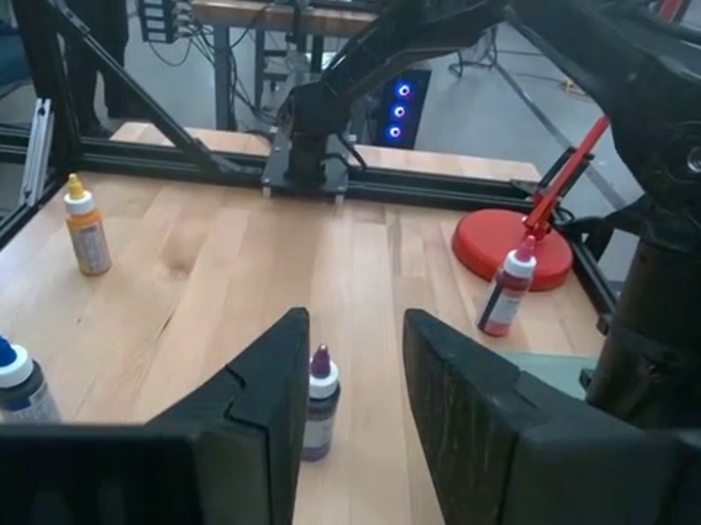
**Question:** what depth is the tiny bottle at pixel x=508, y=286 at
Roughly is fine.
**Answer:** Maybe 472 mm.

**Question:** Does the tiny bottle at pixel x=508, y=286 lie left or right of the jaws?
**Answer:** Hmm, right.

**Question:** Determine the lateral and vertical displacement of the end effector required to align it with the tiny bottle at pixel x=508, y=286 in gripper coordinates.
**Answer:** Move 193 mm to the right and 133 mm down.

